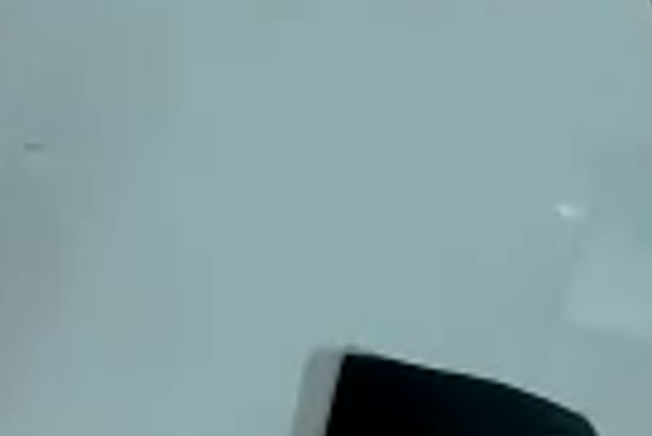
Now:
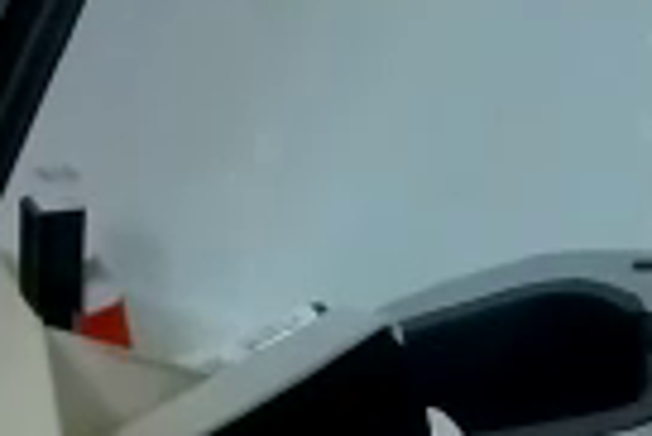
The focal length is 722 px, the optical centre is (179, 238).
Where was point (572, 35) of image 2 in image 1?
[217, 283]
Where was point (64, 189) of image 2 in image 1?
out of view
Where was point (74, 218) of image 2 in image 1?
out of view
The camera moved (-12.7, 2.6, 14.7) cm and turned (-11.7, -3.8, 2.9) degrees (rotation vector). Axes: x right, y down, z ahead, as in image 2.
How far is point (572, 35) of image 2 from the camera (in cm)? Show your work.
Match in image 1: (217, 283)
Lens distortion: too large to triangulate
Estimated depth ≈ 30.1 cm
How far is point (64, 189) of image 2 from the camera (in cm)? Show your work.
Match in image 1: out of view, so can't triangulate
Estimated depth ≈ 15.1 cm
